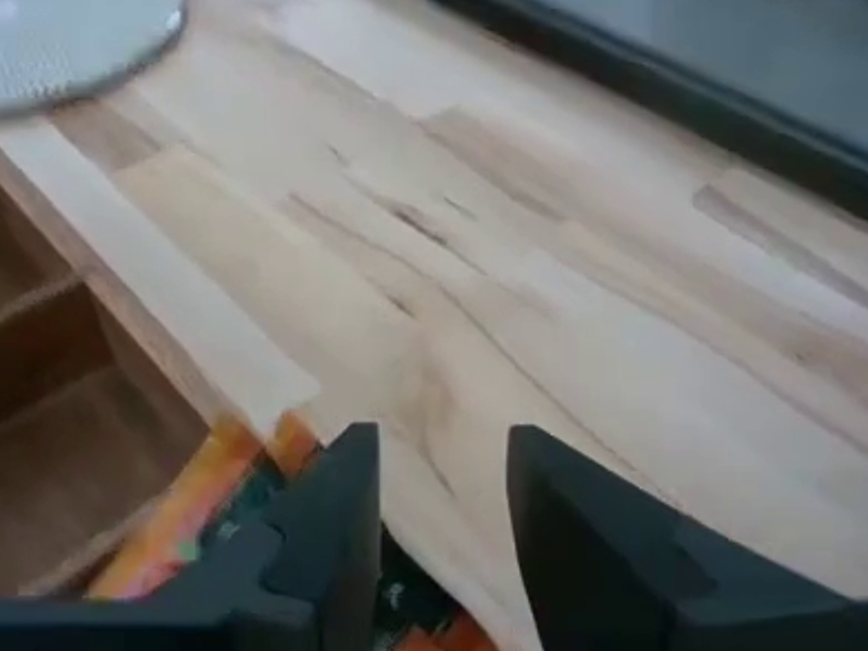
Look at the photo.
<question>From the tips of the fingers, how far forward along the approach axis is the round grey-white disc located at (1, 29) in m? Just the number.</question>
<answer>0.312</answer>
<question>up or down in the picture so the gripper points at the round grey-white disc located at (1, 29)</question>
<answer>up</answer>
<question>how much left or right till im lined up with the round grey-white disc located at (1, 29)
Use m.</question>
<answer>left: 0.209</answer>
